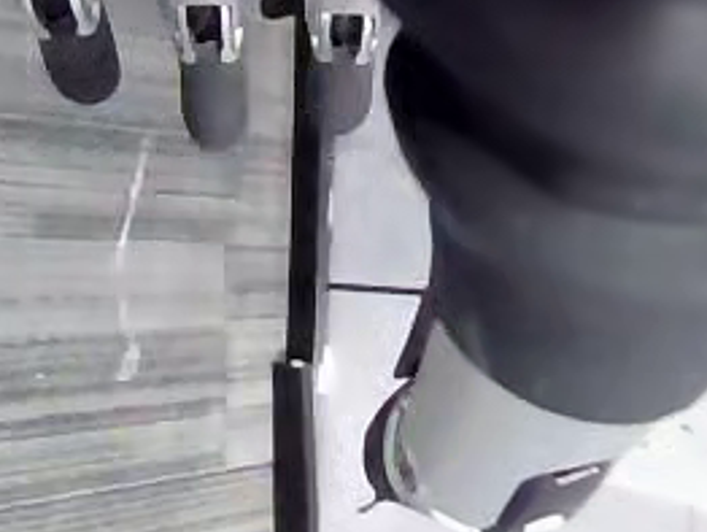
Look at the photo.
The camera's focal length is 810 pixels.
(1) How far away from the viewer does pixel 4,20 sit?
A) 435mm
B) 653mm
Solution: B) 653mm
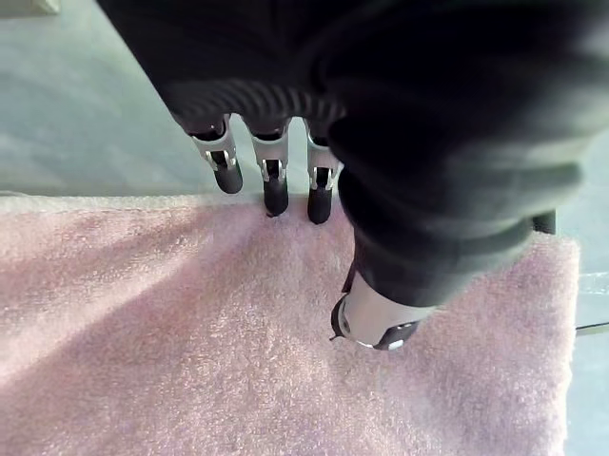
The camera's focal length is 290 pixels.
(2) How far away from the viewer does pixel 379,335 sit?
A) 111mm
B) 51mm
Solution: A) 111mm
